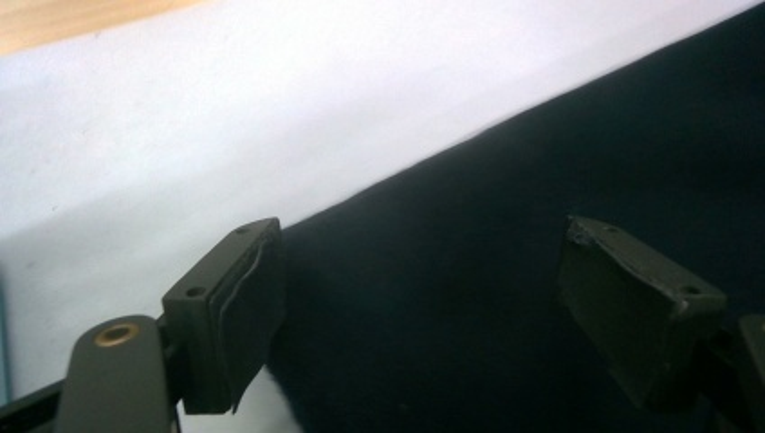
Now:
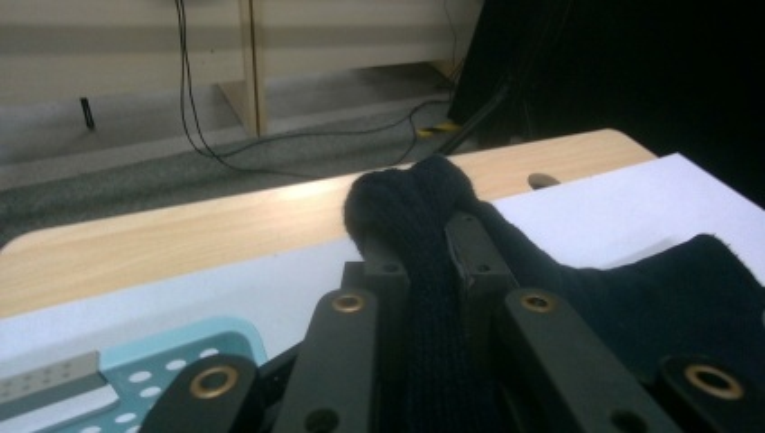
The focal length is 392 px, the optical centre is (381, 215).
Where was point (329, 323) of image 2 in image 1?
on the gripper
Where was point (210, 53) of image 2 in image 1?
out of view
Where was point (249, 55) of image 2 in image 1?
out of view
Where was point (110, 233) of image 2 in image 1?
out of view
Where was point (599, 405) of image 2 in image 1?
on the gripper
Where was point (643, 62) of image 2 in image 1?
out of view
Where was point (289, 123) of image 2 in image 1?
out of view
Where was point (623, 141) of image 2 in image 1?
out of view
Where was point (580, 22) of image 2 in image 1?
out of view
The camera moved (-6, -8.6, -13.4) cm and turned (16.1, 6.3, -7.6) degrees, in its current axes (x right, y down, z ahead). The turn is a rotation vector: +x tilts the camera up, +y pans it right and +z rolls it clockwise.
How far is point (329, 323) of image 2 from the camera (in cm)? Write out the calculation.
In image 1: it moves with the camera, so can't triangulate
Depth by eye ~ 6.7 cm
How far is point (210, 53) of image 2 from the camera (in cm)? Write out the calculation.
In image 1: out of view, so can't triangulate
Depth by eye ~ 122.9 cm
